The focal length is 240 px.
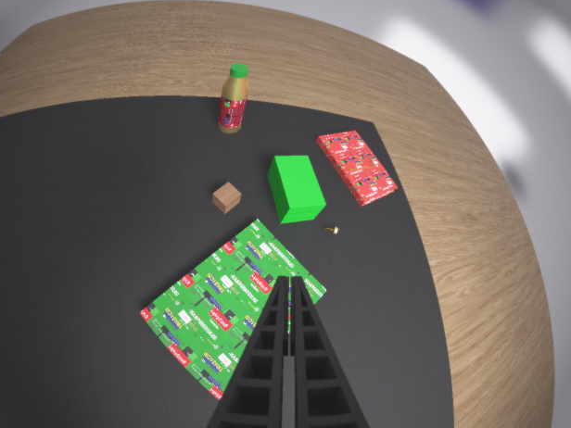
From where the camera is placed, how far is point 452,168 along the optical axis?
7.207 ft

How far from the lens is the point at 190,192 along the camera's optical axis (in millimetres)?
366

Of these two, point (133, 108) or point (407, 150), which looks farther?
point (407, 150)

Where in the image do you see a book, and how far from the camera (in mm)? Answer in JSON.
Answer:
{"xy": [223, 304], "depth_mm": 289}

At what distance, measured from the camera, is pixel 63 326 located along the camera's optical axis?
0.679 feet

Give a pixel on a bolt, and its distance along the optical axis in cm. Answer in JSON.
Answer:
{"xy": [332, 229], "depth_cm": 40.2}

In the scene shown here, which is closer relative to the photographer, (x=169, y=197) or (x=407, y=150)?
(x=169, y=197)

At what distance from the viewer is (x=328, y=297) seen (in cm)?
35.2

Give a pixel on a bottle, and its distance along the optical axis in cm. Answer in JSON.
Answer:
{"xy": [233, 99], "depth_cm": 37.4}

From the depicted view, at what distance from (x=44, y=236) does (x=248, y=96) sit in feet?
5.628

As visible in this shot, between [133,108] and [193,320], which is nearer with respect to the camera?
[193,320]

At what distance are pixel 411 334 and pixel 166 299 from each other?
0.410 meters

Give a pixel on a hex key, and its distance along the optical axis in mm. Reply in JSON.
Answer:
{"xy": [365, 167], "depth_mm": 488}

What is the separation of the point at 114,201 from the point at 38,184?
0.643 ft

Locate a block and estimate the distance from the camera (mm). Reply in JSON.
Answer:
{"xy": [226, 197], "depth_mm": 351}

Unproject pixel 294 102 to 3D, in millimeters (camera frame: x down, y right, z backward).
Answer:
(-911, 70, -1797)

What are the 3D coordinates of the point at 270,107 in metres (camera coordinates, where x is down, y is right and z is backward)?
(-0.248, -0.036, -0.518)

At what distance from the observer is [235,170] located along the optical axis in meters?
0.410

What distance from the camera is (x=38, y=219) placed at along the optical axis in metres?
0.252

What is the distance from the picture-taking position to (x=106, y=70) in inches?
56.24

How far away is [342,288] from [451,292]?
159.4 cm

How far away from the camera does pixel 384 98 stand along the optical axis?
238.9cm
